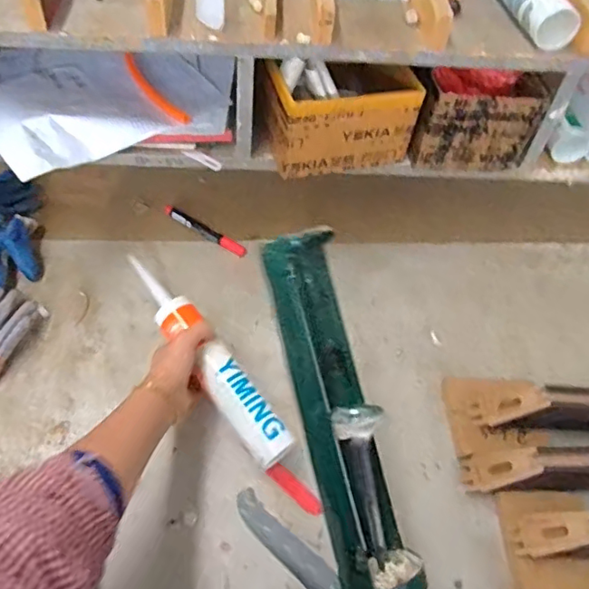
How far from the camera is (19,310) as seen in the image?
2.272 feet

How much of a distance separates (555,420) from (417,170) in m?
0.332

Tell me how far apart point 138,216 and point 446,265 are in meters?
0.475

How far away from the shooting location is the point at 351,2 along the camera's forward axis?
62.9cm

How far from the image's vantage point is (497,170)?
0.732 m

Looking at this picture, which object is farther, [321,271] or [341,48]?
[341,48]

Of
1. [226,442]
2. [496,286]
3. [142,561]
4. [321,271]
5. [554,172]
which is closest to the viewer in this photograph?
[321,271]

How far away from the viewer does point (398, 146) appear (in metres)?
0.692

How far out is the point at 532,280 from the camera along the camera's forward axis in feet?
2.741

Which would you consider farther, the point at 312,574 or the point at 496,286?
the point at 496,286

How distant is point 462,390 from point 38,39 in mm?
620

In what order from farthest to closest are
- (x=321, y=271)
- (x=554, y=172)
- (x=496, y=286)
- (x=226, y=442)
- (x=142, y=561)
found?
(x=496, y=286) → (x=554, y=172) → (x=226, y=442) → (x=142, y=561) → (x=321, y=271)

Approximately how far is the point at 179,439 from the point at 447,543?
308mm

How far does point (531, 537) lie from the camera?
0.602 metres

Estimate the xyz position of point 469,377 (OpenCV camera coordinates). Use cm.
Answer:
(21.9, 10.2, 73.0)

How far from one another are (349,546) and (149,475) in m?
0.332

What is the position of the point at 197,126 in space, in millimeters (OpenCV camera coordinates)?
(-121, -211, 681)

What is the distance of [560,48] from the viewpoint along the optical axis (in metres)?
0.602

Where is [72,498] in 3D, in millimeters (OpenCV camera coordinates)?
(-158, 144, 404)

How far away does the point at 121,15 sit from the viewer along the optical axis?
57.3 cm

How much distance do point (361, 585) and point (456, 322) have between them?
485 millimetres

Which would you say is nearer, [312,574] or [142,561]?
[312,574]

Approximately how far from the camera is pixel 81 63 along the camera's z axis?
75.2 cm
